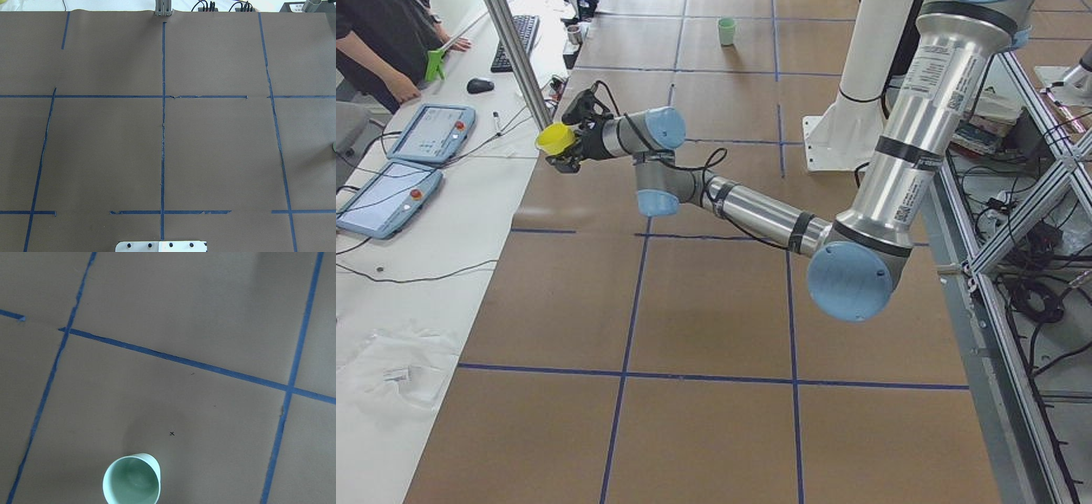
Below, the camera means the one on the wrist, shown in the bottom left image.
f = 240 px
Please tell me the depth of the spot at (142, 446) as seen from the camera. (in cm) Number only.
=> 41
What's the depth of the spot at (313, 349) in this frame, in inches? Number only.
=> 16
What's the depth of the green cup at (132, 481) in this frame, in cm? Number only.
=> 39
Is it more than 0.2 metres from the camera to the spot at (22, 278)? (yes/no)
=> Yes
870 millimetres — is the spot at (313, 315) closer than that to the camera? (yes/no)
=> Yes
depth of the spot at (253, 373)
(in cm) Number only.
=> 41
